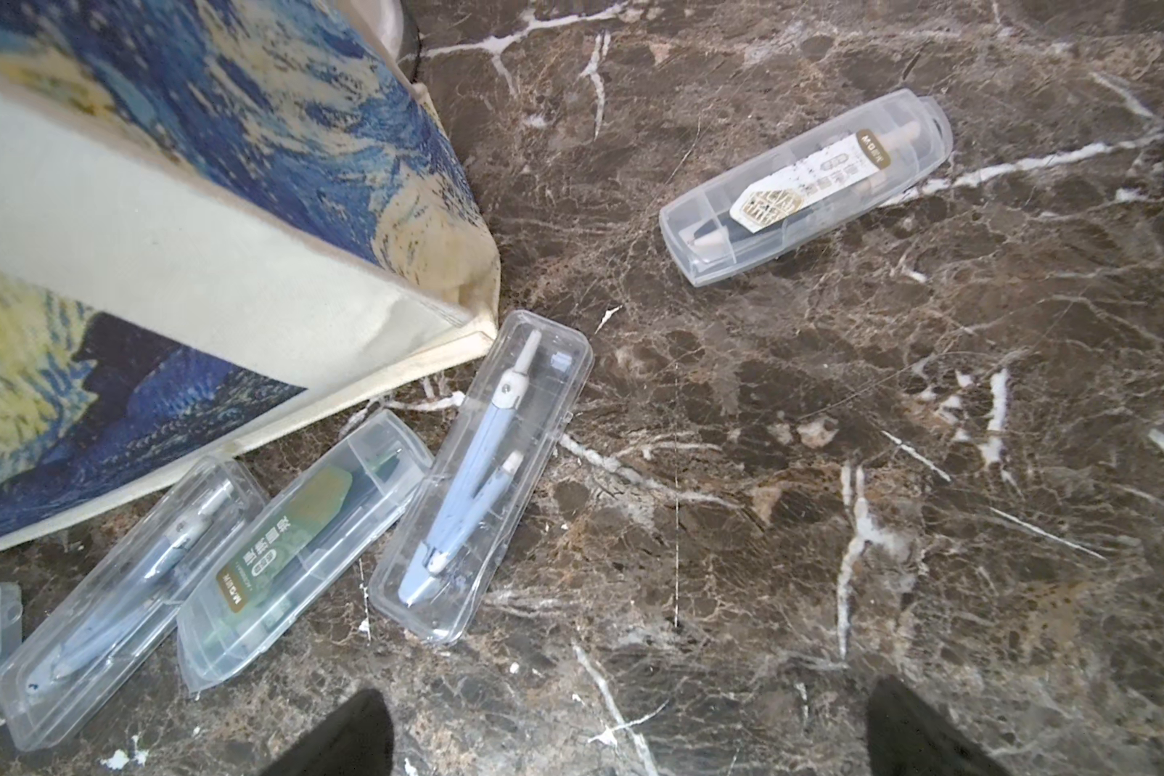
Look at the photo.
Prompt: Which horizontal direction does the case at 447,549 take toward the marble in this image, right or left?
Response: right

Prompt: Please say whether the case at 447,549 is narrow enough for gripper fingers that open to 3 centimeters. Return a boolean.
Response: false

